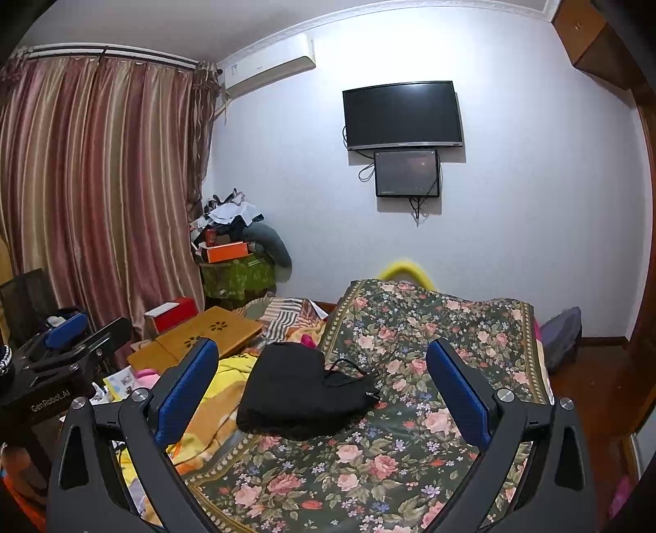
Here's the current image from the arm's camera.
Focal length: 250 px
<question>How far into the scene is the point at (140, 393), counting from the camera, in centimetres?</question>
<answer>around 6.6 cm</answer>
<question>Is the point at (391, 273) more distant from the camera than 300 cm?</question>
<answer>nope</answer>
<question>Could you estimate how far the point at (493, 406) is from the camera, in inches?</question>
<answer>around 2.4 in</answer>
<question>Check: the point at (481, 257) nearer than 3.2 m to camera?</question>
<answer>yep</answer>
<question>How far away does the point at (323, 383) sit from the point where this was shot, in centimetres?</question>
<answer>around 56.6 cm</answer>
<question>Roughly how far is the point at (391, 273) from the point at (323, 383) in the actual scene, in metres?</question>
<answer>around 1.207 m</answer>
